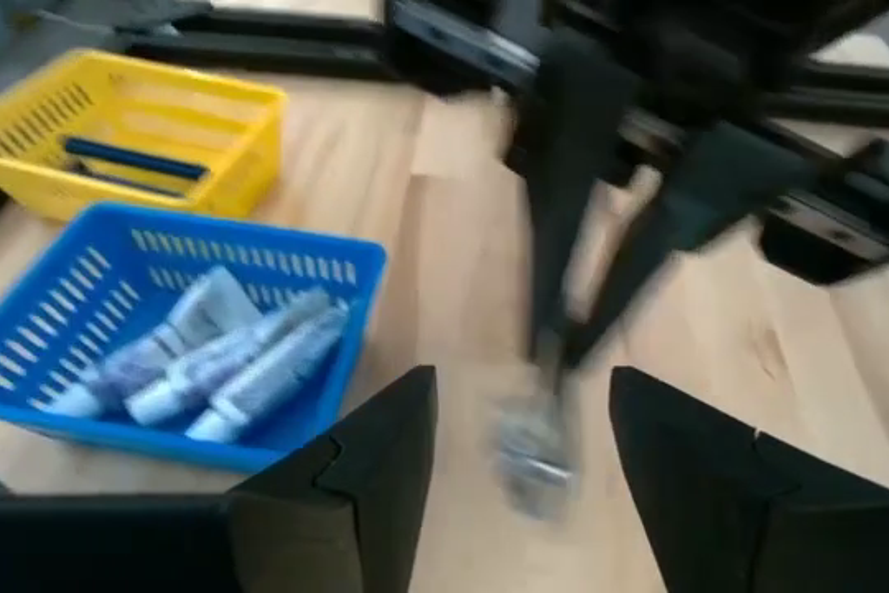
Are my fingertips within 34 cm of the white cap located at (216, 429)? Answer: Yes.
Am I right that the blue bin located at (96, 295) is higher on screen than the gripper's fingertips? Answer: Yes.
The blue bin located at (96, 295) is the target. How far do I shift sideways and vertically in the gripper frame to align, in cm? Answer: Left: 20 cm, then down: 3 cm.
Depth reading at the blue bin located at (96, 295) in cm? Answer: About 26 cm.
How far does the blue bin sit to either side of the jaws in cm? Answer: Left: 20 cm.
